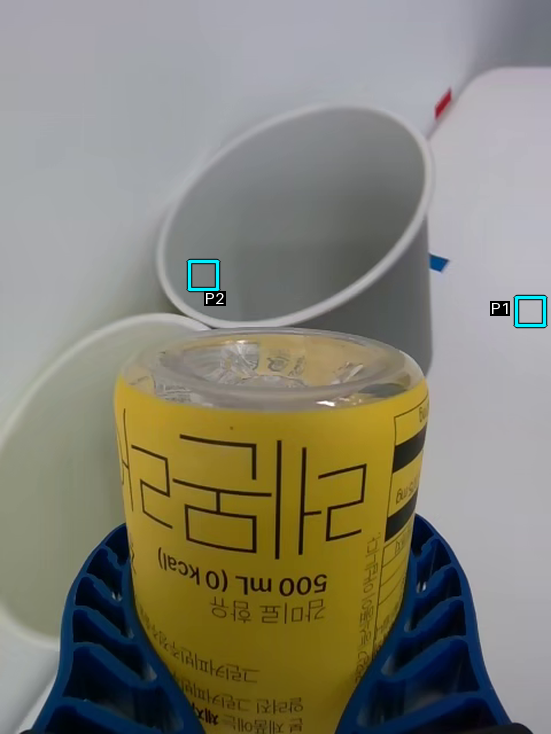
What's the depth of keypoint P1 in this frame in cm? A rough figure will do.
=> From where the picture was taken, keypoint P1 is about 46 centimetres away.
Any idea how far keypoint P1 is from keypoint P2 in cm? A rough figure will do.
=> The segment joining keypoint P1 and keypoint P2 has a length of 33 centimetres.
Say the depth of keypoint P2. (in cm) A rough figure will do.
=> The z-distance from the camera to keypoint P2 is 38 centimetres.
